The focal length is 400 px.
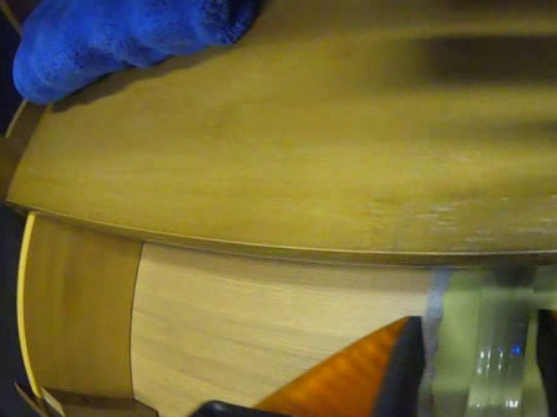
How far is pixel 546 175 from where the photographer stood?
3.31 inches

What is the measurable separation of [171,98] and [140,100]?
2.5 cm

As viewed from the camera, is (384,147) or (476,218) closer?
(476,218)

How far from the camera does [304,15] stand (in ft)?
0.526

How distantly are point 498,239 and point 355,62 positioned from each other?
0.087 metres

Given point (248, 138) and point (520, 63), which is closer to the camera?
point (520, 63)

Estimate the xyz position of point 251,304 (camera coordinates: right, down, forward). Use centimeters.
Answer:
(-2.2, 6.9, 25.8)

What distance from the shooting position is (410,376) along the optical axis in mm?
108

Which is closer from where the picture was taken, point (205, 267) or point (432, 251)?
point (432, 251)

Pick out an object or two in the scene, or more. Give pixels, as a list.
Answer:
- translucent curved drawer handle (488,376)

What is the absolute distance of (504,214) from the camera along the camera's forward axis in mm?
86

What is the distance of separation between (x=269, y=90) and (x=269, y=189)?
1.82 inches

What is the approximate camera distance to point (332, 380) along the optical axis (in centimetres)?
10.4

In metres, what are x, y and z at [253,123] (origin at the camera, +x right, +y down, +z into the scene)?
(-0.010, -0.033, 0.141)

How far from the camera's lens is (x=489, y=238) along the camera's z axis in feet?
0.283

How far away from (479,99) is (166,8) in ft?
0.408

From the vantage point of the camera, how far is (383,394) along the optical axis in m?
0.094

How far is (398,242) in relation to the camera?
3.85 inches
